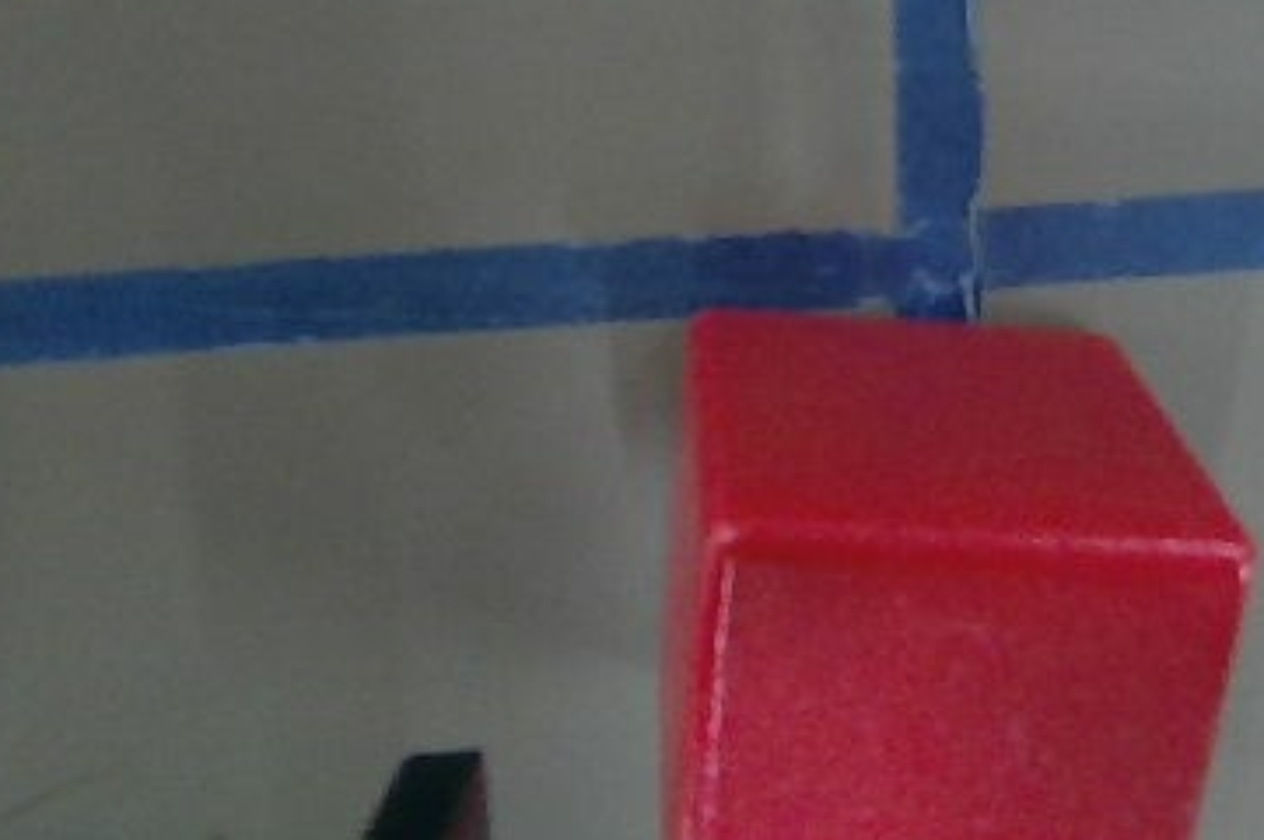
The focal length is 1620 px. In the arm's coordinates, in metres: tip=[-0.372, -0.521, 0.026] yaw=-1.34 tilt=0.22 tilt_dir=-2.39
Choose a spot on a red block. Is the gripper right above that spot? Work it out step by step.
Red block: pixel (961, 565)
Spot straight below the gripper: (930, 794)
Gap right in the picture ≈ 0.001 m
Gap up in the picture ≈ 0.031 m
Picture right, in the arm's axes = (cos(yaw), sin(yaw)) = (cos(-1.34), sin(-1.34)) = (0.229, -0.973)
Picture up, in the arm's axes = (-sin(yaw), cos(yaw)) = (0.973, 0.229)
Move = gap right · picture right + gap up · picture up = 0.001 · (0.229, -0.973) + 0.031 · (0.973, 0.229) = (0.030, 0.006) m
Goal = tip + move = (-0.372, -0.521) + (0.030, 0.006) = (-0.342, -0.515) m
Distance to move = √(0.030² + 0.006²) = 0.031 m
Lined up (within 0.02 m)? 0.031 ≥ 0.02, so no
